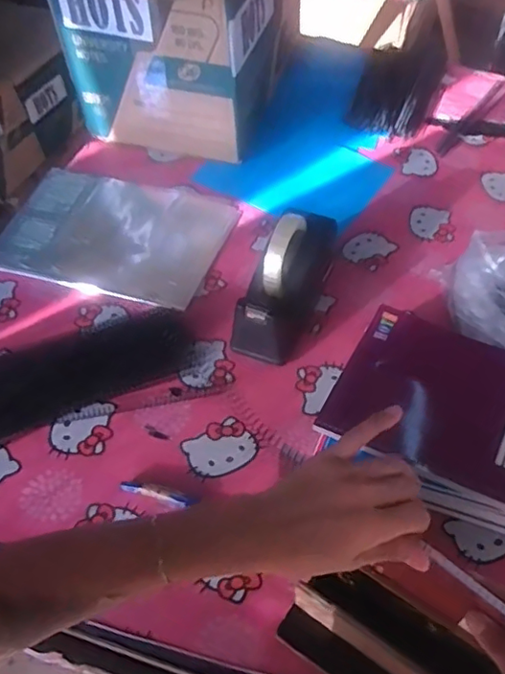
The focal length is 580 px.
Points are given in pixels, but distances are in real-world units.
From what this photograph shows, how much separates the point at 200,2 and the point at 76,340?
510 millimetres

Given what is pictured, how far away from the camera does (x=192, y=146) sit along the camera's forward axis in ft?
3.529

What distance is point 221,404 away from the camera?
740 millimetres

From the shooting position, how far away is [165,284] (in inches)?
34.37

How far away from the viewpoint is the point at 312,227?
31.57 inches

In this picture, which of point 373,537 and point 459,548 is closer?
point 373,537

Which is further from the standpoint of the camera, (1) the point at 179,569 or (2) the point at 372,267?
(2) the point at 372,267

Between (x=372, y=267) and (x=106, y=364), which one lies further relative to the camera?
(x=372, y=267)

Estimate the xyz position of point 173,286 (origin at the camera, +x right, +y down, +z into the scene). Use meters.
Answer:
(-0.106, -0.065, 0.864)

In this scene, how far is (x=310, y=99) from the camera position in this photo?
1.170 m

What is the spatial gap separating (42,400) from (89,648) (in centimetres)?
29.9

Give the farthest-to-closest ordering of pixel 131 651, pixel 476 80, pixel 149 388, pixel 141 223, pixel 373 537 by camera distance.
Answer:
pixel 476 80
pixel 141 223
pixel 149 388
pixel 131 651
pixel 373 537

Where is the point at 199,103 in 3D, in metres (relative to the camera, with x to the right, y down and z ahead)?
(-0.077, -0.366, 1.018)

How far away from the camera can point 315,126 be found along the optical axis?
1129 millimetres

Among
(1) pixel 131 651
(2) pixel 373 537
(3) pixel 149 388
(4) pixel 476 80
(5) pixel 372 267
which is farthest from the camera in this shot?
(4) pixel 476 80

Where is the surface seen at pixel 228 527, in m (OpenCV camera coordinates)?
(-0.015, 0.131, 0.386)

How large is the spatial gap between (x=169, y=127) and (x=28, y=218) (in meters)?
0.285

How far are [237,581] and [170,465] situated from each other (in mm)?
161

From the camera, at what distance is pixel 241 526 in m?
0.385

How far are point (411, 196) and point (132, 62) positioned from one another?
1.608 ft

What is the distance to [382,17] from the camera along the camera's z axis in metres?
2.493

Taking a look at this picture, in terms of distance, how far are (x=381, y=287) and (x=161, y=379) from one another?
0.350 m

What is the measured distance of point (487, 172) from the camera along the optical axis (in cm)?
104.1
